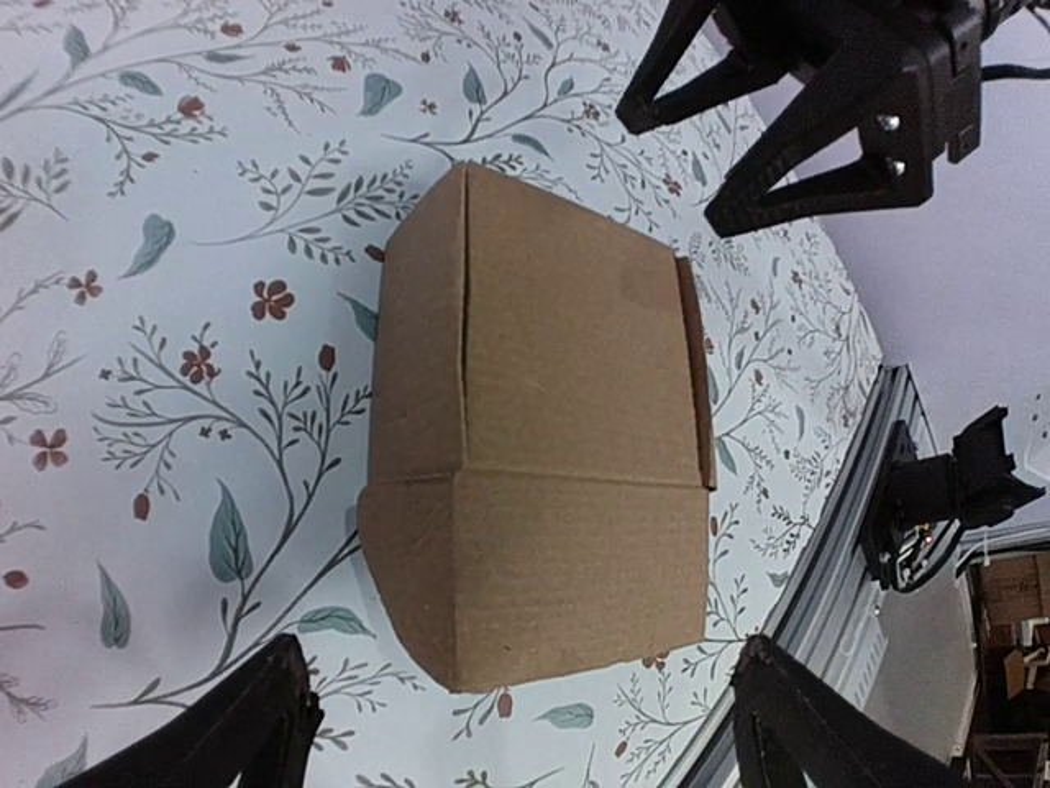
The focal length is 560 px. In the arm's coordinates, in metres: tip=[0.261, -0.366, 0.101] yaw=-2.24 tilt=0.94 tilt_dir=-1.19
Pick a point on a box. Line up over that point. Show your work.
Box: at (534, 504)
Spot straight below the gripper: (352, 623)
Gap right in the picture ≈ 0.030 m
Gap up in the picture ≈ 0.038 m
Picture right, in the arm's axes = (cos(yaw), sin(yaw)) = (cos(-2.24), sin(-2.24)) = (-0.620, -0.784)
Picture up, in the arm's axes = (-sin(yaw), cos(yaw)) = (0.784, -0.620)
Move = gap right × picture right + gap up × picture up = 0.030 × (-0.620, -0.784) + 0.038 × (0.784, -0.620) = (0.011, -0.047) m
Target = tip + move = (0.261, -0.366) + (0.011, -0.047) = (0.272, -0.413) m
Length of the move = √(0.011² + (-0.047)²) = 0.048 m
Already lined up (within 0.02 m)? 0.048 ≥ 0.02, so no
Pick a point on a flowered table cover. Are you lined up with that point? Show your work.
Flowered table cover: at (217, 160)
Spot straight below the gripper: (352, 623)
Gap right in the picture ≈ -0.076 m
Gap up in the picture ≈ 0.161 m
Picture right, in the arm's axes = (cos(yaw), sin(yaw)) = (cos(-2.24), sin(-2.24)) = (-0.620, -0.784)
Picture up, in the arm's axes = (-sin(yaw), cos(yaw)) = (0.784, -0.620)
Move = gap right × picture right + gap up × picture up = -0.076 × (-0.620, -0.784) + 0.161 × (0.784, -0.620) = (0.173, -0.040) m
Target = tip + move = (0.261, -0.366) + (0.173, -0.040) = (0.434, -0.406) m
Length of the move = √(0.173² + (-0.040)²) = 0.178 m
Lined up (within 0.02 m)? 0.178 ≥ 0.02, so no
